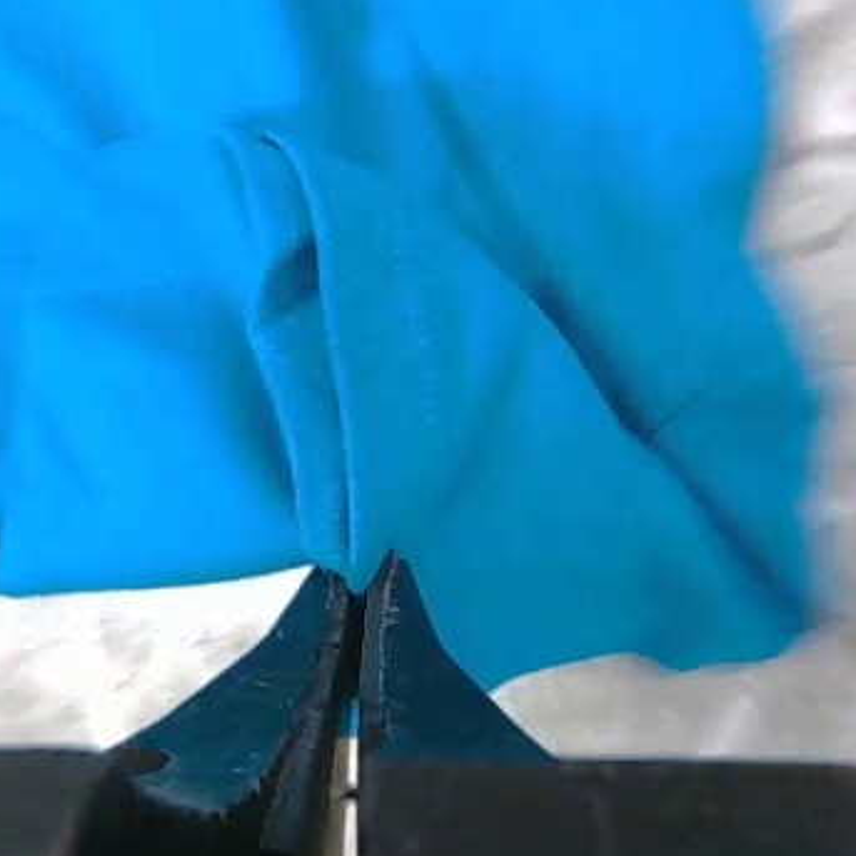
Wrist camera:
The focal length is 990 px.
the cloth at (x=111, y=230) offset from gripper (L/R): 56 mm to the left
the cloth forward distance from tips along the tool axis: 86 mm
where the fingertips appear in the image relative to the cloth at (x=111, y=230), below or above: below
